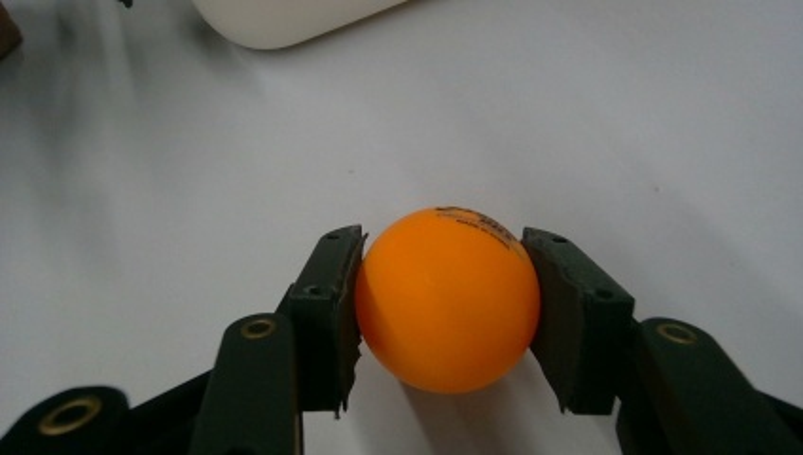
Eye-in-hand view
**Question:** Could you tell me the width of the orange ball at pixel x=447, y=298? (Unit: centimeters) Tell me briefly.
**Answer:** Somewhere near 3.2 cm.

